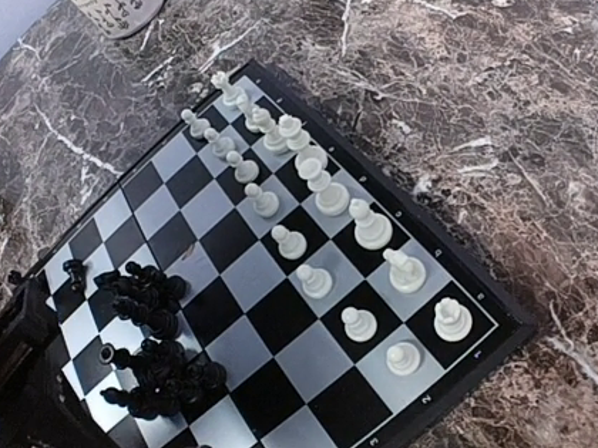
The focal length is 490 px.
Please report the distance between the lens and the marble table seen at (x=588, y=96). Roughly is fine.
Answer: 25 cm
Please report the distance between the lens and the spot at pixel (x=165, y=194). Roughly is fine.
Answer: 34 cm
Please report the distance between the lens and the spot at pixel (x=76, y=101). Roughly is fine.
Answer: 48 cm
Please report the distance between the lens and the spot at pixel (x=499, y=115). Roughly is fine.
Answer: 27 cm
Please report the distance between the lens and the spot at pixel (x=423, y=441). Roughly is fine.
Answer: 22 cm
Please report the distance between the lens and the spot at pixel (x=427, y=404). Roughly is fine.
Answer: 21 cm
